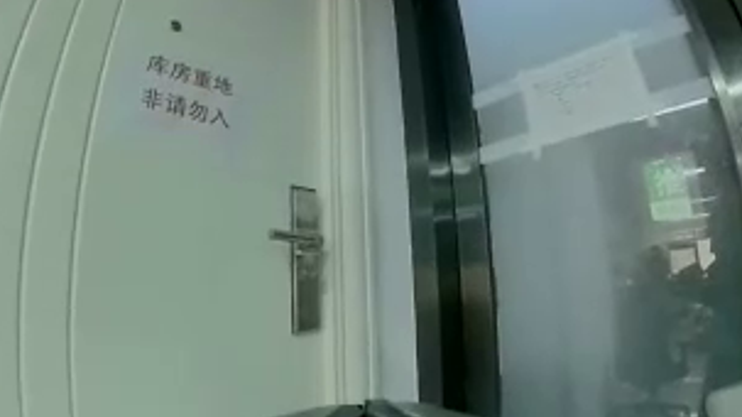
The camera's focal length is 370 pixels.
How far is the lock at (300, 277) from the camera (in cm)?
83.6
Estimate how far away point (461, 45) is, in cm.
114.2
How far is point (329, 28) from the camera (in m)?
0.972
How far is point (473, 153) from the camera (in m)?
1.074
